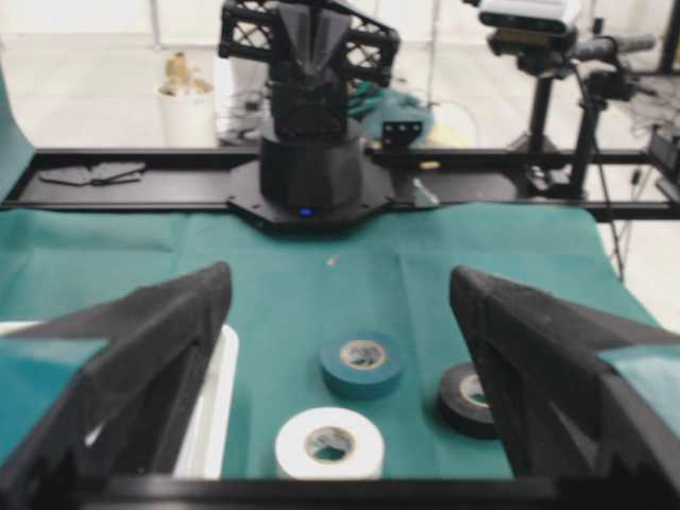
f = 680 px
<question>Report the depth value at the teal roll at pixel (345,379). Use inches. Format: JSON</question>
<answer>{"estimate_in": 21.4}</answer>
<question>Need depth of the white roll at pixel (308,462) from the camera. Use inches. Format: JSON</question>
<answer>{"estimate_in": 18.4}</answer>
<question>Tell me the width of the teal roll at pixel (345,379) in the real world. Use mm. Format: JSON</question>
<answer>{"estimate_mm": 69}</answer>
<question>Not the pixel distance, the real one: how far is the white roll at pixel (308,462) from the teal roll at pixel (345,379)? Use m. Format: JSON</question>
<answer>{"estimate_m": 0.091}</answer>
